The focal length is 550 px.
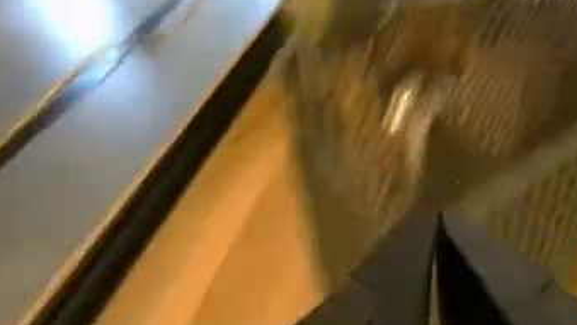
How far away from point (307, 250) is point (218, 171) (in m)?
0.102

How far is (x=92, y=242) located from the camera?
360mm

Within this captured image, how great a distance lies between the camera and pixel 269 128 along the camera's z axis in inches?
17.17

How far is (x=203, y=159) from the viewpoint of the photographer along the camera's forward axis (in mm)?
421

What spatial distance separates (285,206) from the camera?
0.378 meters

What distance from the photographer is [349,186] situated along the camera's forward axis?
22.4 centimetres

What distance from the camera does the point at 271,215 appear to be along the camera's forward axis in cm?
37.4

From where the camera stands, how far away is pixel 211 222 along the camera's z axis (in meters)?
0.380

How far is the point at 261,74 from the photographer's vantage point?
18.80 inches

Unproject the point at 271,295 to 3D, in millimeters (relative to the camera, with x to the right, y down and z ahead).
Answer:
(-8, 77, 331)

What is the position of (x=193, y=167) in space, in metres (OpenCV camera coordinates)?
(-0.066, 0.003, 0.412)

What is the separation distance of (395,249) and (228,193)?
318 mm

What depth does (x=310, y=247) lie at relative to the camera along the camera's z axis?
1.147 ft

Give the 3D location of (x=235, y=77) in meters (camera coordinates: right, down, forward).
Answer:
(-0.041, -0.070, 0.460)

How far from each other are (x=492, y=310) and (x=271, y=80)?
16.77 inches
